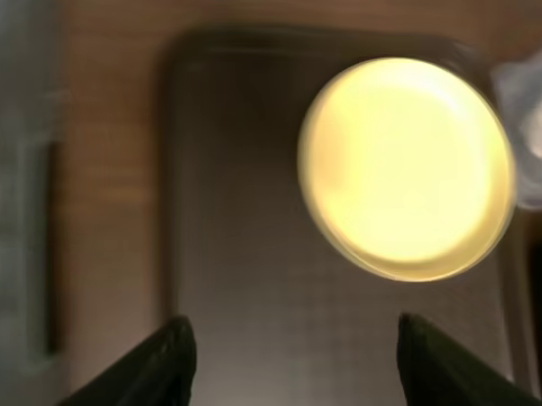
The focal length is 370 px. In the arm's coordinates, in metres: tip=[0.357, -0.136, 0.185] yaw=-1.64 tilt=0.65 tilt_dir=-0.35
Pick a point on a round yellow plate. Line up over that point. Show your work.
Round yellow plate: at (408, 176)
Where the gripper would land: (235, 287)
Error right in the picture ≈ 0.142 m
Error up in the picture ≈ 0.093 m
Picture right, in the arm's axes = (cos(yaw), sin(yaw)) = (cos(-1.64), sin(-1.64)) = (-0.069, -0.998)
Picture up, in the arm's axes = (-sin(yaw), cos(yaw)) = (0.998, -0.069)
Move = error right * picture right + error up * picture up = 0.142 * (-0.069, -0.998) + 0.093 * (0.998, -0.069) = (0.083, -0.148) m
Goal = tip + move = (0.357, -0.136) + (0.083, -0.148) = (0.440, -0.284) m
Length of the move = sqrt(0.083^2 + (-0.148)^2) = 0.170 m
Lined up before moving (within 0.02 m)? 0.170 >= 0.02, so no
